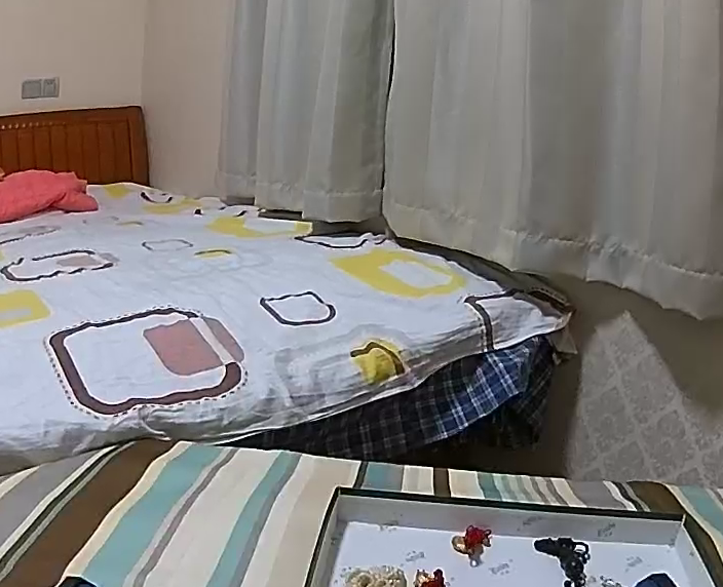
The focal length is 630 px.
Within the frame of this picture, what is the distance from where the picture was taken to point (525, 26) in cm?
107.9

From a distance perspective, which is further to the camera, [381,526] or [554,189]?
[554,189]

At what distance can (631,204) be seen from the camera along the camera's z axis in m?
1.06

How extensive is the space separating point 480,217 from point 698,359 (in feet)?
1.68

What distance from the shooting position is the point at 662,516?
51.7 cm

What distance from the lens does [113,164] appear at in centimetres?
267.9

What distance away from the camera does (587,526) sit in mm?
526

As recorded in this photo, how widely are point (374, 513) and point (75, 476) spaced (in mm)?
319

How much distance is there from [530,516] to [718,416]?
688mm

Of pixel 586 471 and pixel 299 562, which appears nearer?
pixel 299 562

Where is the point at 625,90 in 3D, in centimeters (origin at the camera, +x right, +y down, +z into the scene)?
(46.3, -37.9, 102.6)

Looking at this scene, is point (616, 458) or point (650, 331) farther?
point (616, 458)

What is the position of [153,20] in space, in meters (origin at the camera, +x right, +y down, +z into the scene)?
(-0.944, -1.303, 2.641)

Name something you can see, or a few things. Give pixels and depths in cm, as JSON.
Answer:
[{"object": "bed", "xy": [81, 351], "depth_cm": 81.4}]

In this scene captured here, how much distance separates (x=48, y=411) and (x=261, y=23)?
4.824 feet

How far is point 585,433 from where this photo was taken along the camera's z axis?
124.0 centimetres

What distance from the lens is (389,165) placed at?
4.933 feet

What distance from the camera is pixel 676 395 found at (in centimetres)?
107.2
